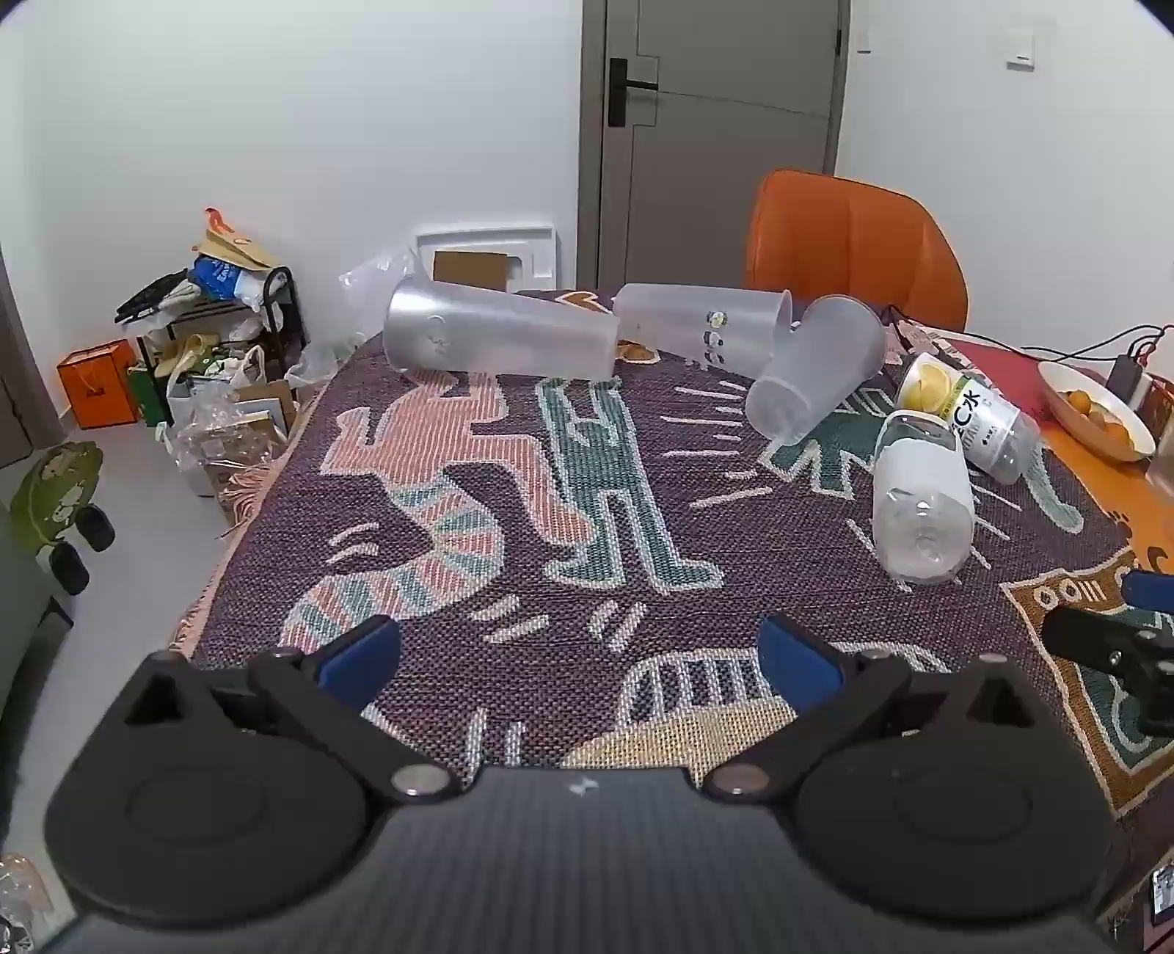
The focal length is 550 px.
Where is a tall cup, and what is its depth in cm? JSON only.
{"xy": [442, 326], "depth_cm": 39.4}
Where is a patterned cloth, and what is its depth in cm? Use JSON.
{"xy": [577, 555], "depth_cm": 29.1}
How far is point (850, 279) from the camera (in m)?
0.824
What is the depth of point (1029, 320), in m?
0.814
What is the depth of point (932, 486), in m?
0.249
